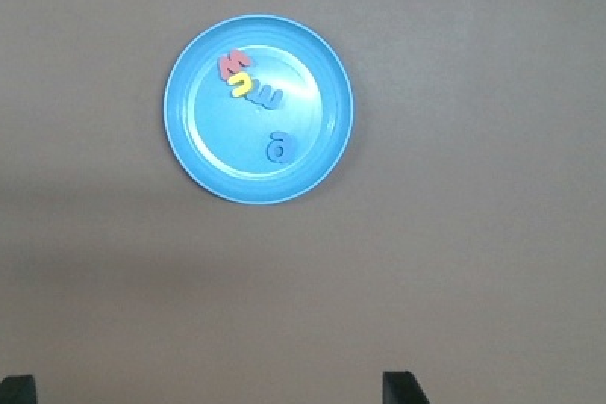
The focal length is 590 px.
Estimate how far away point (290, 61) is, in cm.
62.5
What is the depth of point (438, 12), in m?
0.621
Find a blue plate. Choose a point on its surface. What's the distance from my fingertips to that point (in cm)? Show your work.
Where the fingertips would meet: at (211, 382), depth ≈ 16.4 cm
Blue plate: at (258, 105), depth ≈ 63.1 cm
Ahead = object depth − fingertip depth = 63.1 − 16.4 = 46.7 cm
Right of the fingertips ≈ 1.9 cm
Down from the fingertips ≈ -12.8 cm
Total distance = √(ahead² + right² + down²) = √(46.7² + 1.9² + (-12.8)²) = 48.5 cm
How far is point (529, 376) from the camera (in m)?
0.659
